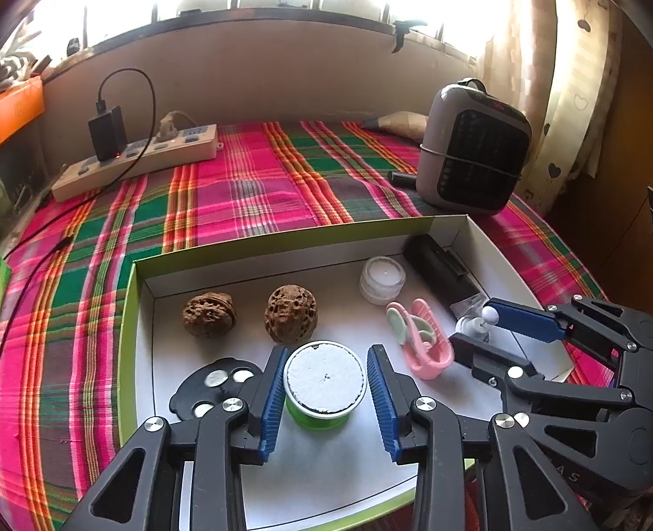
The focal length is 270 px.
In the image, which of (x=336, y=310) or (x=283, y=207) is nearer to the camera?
(x=336, y=310)

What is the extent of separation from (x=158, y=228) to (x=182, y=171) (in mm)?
108

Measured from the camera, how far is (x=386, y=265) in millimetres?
167

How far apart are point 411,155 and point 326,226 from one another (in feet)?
0.941

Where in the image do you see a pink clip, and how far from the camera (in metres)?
[422,336], 0.137 metres

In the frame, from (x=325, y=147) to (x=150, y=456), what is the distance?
14.41 inches

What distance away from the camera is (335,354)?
3.93 inches

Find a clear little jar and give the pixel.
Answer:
(382, 279)

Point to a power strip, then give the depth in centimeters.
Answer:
[169,154], 26.5 centimeters

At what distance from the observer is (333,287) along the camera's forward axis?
171 mm

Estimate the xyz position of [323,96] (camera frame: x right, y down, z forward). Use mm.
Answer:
(-5, -311, 424)

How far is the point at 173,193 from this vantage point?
0.231 metres

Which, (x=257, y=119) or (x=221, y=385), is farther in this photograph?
(x=257, y=119)

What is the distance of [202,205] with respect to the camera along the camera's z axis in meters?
0.221

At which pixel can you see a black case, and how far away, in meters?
[440, 271], 0.169 meters

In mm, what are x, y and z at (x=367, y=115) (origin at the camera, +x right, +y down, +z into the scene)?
(80, -299, 474)

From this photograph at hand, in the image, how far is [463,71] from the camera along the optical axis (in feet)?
1.462

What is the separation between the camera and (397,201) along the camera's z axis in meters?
0.260

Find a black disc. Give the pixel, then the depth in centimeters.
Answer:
(213, 384), 10.5 centimeters

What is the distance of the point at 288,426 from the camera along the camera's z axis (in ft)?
0.364

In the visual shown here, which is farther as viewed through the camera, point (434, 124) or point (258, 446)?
point (434, 124)

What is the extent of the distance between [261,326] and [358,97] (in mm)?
475
